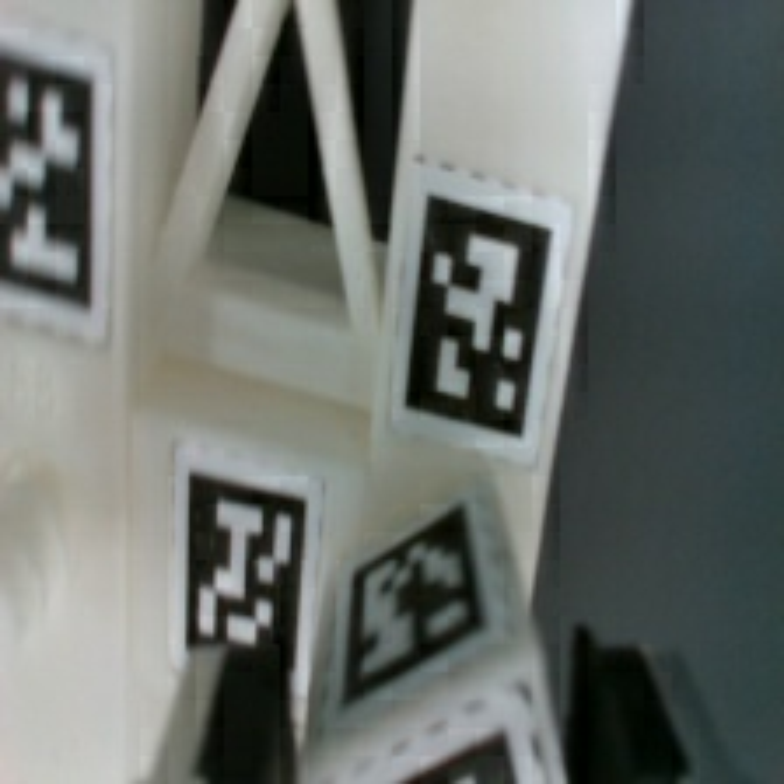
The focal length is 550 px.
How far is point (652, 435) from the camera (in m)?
0.195
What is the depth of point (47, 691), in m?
0.110
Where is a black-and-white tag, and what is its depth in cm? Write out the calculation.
Location: (481, 278)
Endpoints: (397, 299), (555, 326)
Apparent size = √((555 - 397)² + (326 - 299)²) = 160 px
True size ≈ 2.8 cm
Depth = focal length · true size / apparent size = 550 · 2.8 / 160 = 9.6 cm
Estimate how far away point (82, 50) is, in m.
0.087
